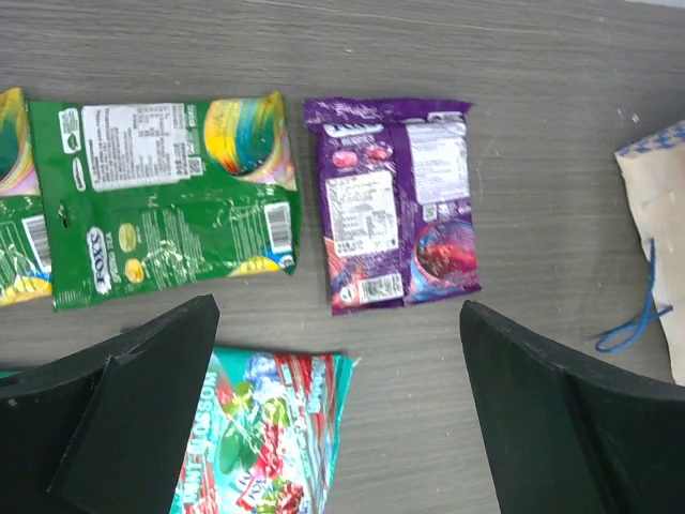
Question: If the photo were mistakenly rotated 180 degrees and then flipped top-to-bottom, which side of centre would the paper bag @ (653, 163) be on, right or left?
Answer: left

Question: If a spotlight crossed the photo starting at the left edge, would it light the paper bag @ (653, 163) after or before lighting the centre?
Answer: after

